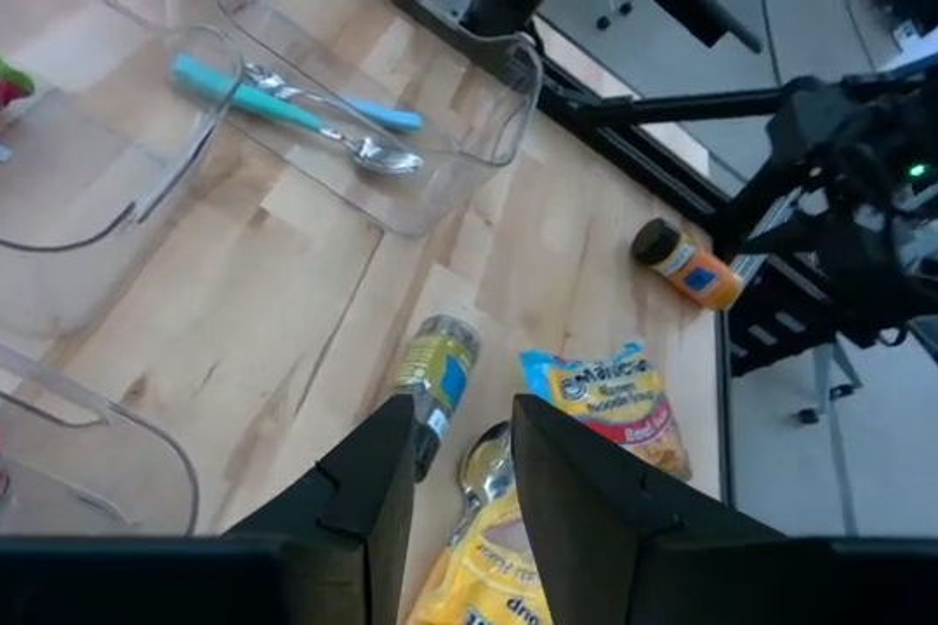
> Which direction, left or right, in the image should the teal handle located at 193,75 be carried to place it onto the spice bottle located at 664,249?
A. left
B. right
B. right
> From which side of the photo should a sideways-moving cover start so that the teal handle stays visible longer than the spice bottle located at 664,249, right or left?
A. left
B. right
B. right
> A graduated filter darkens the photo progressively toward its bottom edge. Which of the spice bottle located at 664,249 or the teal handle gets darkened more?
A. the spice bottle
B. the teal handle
A. the spice bottle
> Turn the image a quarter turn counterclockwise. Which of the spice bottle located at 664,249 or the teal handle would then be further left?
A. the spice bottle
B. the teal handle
B. the teal handle
